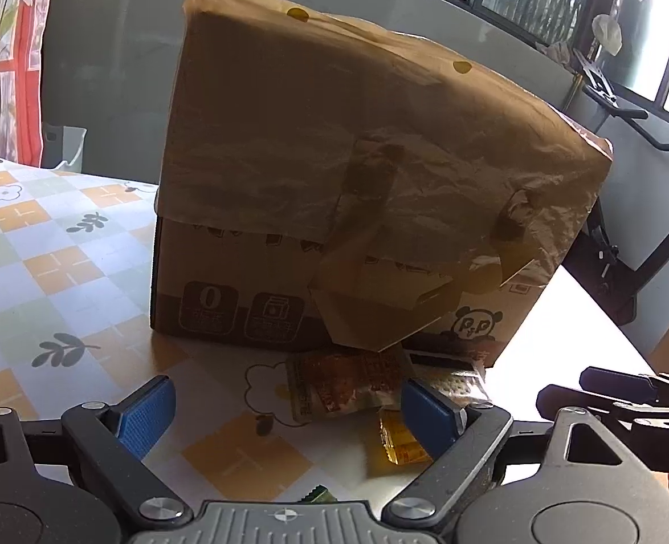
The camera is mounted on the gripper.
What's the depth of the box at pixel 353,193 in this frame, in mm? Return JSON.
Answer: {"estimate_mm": 240}
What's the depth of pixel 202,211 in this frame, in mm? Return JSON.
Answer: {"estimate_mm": 232}
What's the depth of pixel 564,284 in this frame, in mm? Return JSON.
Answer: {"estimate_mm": 619}
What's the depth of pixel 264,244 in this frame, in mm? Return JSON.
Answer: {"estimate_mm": 252}
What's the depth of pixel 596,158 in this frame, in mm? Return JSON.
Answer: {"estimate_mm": 253}
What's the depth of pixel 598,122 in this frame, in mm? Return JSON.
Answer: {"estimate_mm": 1393}
